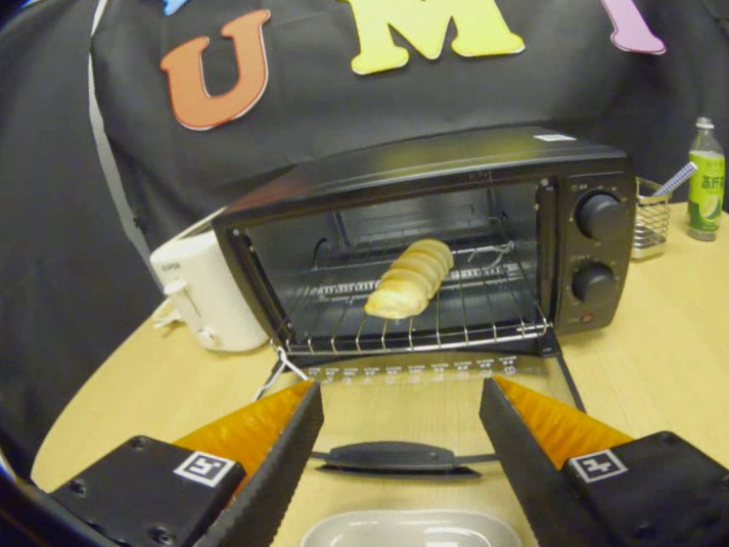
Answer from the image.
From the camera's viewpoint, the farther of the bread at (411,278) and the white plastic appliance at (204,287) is the white plastic appliance.
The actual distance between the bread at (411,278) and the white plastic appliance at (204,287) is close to 21 centimetres.
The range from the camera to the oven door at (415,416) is 24 centimetres.
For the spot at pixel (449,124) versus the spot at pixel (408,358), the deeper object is the spot at pixel (449,124).
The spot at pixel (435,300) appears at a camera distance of 31 centimetres.
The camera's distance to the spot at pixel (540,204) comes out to 19 centimetres.
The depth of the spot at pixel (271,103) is 57 centimetres.
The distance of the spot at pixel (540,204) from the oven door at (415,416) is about 20 centimetres.
